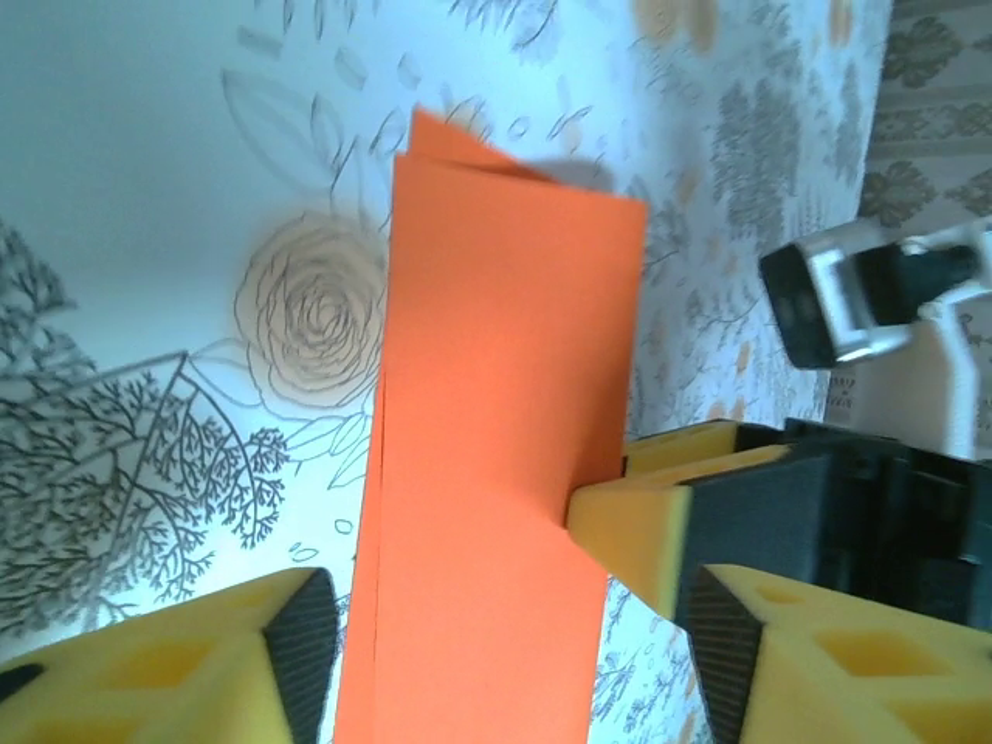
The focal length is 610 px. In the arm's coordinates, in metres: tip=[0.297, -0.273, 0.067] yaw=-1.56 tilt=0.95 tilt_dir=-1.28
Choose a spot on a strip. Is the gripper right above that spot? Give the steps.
Strip: at (496, 450)
Going straight down, the gripper lands at: (309, 509)
Gap right in the image: about 0.053 m
Gap up in the image: about -0.002 m
Image right, in the arm's axes = (cos(yaw), sin(yaw)) = (cos(-1.56), sin(-1.56)) = (0.011, -1.000)
Image up, in the arm's axes = (-sin(yaw), cos(yaw)) = (1.000, 0.011)
Move = gap right * image right + gap up * image up = 0.053 * (0.011, -1.000) + (-0.002) * (1.000, 0.011) = (-0.001, -0.053) m
Goal = tip + move = (0.297, -0.273) + (-0.001, -0.053) = (0.296, -0.326) m
Distance to move = sqrt((-0.001)^2 + (-0.053)^2) = 0.053 m
Lined up (within 0.02 m)? 0.053 >= 0.02, so no
